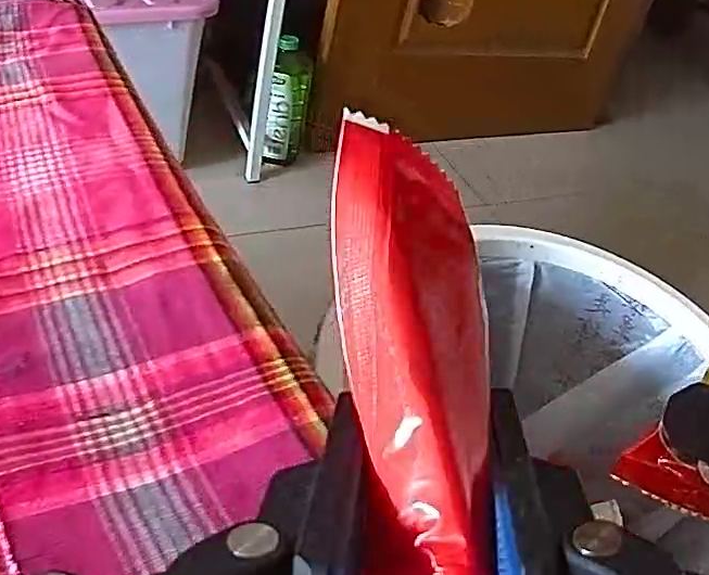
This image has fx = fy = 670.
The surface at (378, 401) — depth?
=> 4.0in
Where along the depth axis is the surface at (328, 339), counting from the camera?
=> 11.3in
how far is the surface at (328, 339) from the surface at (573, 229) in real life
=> 42.1in
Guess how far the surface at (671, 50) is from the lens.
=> 91.4in
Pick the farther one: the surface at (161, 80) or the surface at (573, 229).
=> The surface at (573, 229)
